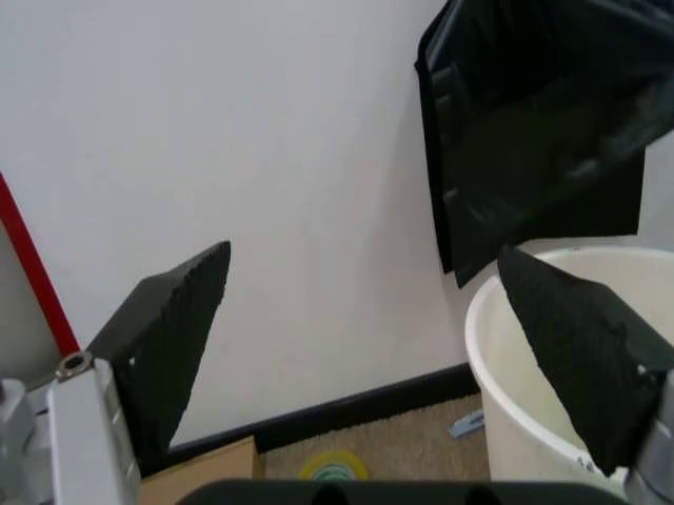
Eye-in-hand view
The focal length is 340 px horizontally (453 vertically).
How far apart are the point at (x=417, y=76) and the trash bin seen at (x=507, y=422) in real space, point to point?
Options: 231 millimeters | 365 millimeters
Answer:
365 millimeters
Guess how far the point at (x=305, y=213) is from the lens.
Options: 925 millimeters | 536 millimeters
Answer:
536 millimeters
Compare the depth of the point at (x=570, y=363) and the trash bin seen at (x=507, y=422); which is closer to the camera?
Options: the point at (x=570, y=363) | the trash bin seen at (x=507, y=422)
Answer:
the point at (x=570, y=363)
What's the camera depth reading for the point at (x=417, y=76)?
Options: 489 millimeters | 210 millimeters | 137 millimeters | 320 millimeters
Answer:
489 millimeters
